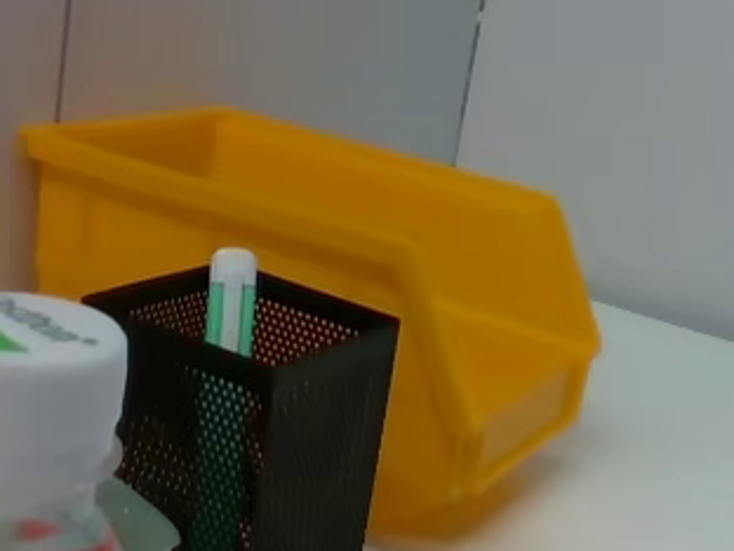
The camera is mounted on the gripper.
(1) Is the point at (648, 290) nearer the camera than the point at (137, 519), or is it the reverse?
Solution: The point at (137, 519)
(2) Is the point at (657, 476) nearer the camera than the point at (645, 208), or is it the reverse?
Solution: The point at (657, 476)
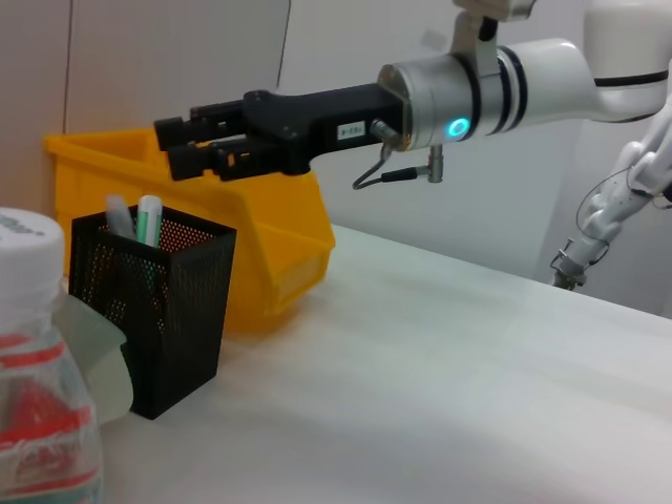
(3) Is the point at (354, 110) nearer the camera than the point at (159, 173), or is it the reverse?
Solution: The point at (354, 110)
(4) Is the point at (173, 244) nearer the camera than the point at (645, 274), or is it the reverse?
Solution: The point at (173, 244)
